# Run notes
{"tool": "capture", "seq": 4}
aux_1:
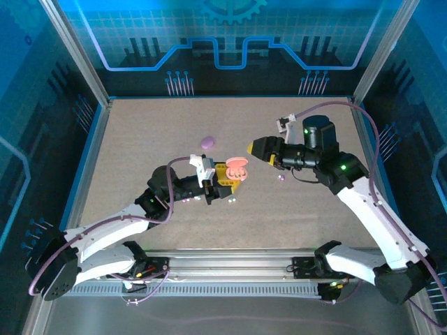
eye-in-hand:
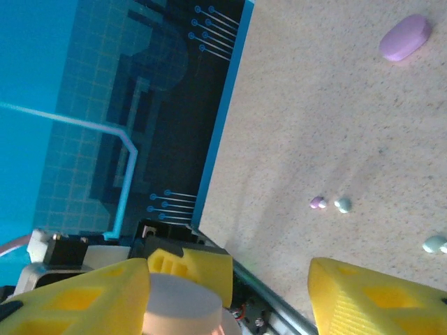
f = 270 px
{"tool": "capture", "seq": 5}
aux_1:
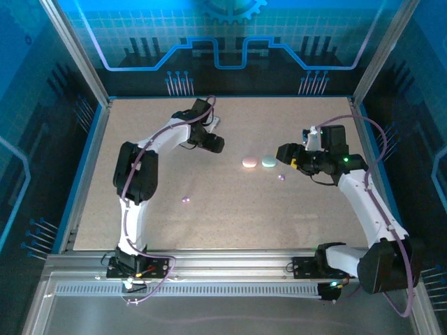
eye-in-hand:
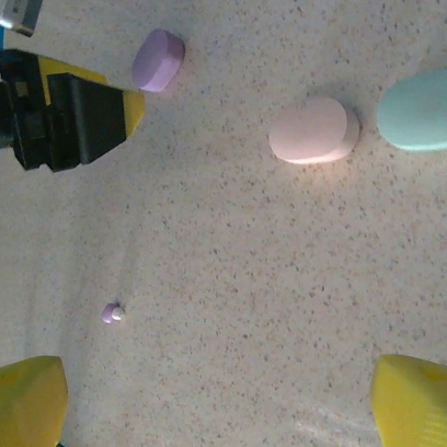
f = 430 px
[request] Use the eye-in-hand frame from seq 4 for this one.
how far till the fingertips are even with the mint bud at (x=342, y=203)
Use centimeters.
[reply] 27.8 cm
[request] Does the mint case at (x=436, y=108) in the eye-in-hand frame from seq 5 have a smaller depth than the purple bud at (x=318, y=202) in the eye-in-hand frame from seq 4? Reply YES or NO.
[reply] YES
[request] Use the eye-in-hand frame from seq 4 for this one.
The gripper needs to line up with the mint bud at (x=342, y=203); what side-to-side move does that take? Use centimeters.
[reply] Right by 17.5 cm
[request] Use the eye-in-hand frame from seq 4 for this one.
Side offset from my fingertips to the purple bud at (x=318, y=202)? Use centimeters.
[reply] Right by 15.0 cm
